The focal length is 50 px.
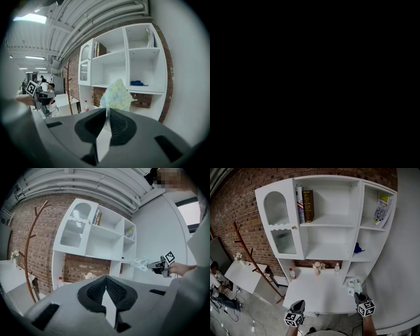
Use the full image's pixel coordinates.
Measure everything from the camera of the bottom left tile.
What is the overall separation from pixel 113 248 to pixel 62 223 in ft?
2.26

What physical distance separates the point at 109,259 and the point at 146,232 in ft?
3.39

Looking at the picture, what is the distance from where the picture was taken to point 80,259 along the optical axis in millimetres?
687

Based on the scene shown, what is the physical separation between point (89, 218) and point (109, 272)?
86.0 cm

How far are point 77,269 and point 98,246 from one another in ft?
1.57

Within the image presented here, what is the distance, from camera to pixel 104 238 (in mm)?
762

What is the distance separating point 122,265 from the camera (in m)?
0.88

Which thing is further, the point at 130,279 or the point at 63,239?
the point at 130,279

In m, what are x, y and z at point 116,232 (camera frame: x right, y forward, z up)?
(0.137, 0.567, 0.230)

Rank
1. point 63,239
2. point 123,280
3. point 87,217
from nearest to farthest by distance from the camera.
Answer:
1. point 123,280
2. point 63,239
3. point 87,217

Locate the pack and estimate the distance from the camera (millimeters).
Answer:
(141, 264), 297 millimeters

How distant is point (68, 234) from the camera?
365 millimetres

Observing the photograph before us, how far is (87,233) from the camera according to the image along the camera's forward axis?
42.1 centimetres

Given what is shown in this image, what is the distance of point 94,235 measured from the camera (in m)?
0.70

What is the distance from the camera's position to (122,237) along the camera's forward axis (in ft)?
1.98

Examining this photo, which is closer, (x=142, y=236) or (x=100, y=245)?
(x=100, y=245)

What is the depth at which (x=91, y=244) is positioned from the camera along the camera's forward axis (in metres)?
0.68

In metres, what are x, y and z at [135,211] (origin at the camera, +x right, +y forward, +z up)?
(0.791, 0.966, 1.063)
